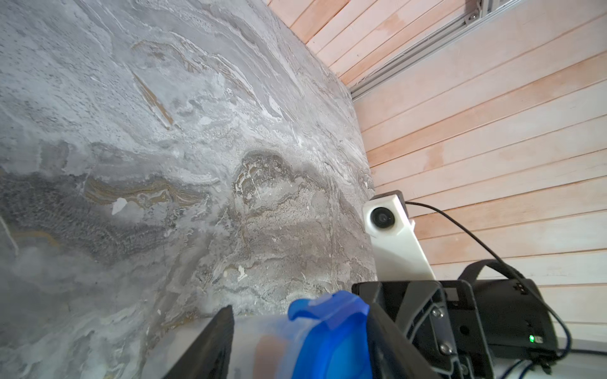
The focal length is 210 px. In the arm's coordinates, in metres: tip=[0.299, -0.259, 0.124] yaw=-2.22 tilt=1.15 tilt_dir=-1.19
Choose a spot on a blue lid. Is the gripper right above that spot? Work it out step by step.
Blue lid: pixel (344, 344)
Where the gripper would land: (182, 307)
Offset right in the image ≈ 0.013 m
Offset up in the image ≈ -0.011 m
Image right, in the arm's axes = (cos(yaw), sin(yaw)) = (cos(-2.22), sin(-2.22)) = (-0.605, -0.797)
Image up, in the arm's axes = (-sin(yaw), cos(yaw)) = (0.797, -0.605)
Move = offset right × image right + offset up × image up = 0.013 × (-0.605, -0.797) + (-0.011) × (0.797, -0.605) = (-0.017, -0.004) m
Target = tip + move = (0.299, -0.259) + (-0.017, -0.004) = (0.282, -0.263) m
Distance to move = √((-0.017)² + (-0.004)²) = 0.017 m
Lined up (within 0.02 m)? 0.017 < 0.02, so yes
